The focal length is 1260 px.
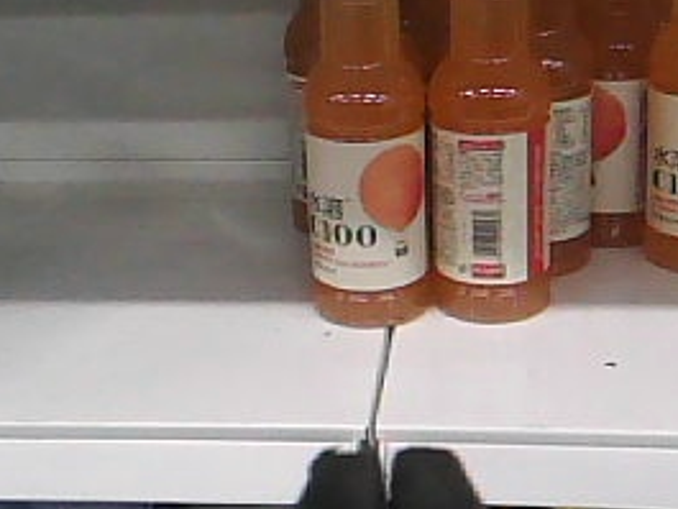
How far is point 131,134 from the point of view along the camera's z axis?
898mm

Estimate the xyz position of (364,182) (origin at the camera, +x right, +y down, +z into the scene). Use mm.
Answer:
(13, -36, 639)

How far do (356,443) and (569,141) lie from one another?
8.56 inches

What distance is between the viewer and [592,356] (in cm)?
62.8

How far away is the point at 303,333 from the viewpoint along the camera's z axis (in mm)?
670

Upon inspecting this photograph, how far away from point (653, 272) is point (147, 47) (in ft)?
1.259

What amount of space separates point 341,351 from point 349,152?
0.337ft

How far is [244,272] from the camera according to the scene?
0.747m

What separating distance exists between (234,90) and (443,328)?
294 mm

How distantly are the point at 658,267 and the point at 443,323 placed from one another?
0.141m

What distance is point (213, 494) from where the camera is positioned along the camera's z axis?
0.587 metres

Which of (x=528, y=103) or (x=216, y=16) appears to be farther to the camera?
(x=216, y=16)

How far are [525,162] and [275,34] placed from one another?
287 mm

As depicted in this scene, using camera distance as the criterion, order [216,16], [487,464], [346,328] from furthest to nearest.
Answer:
[216,16] → [346,328] → [487,464]

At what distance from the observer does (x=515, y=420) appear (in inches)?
22.70

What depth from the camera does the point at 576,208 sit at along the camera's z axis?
71.4 cm

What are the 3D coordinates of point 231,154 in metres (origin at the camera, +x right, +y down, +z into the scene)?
(-0.076, -0.070, 0.893)

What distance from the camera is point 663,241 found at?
719 millimetres

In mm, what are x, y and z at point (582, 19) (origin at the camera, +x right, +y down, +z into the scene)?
(136, -132, 706)

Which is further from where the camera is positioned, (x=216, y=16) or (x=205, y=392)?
(x=216, y=16)

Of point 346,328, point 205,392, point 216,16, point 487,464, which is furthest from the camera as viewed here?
point 216,16

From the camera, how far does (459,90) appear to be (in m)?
0.631

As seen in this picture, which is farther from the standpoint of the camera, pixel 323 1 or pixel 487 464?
pixel 323 1
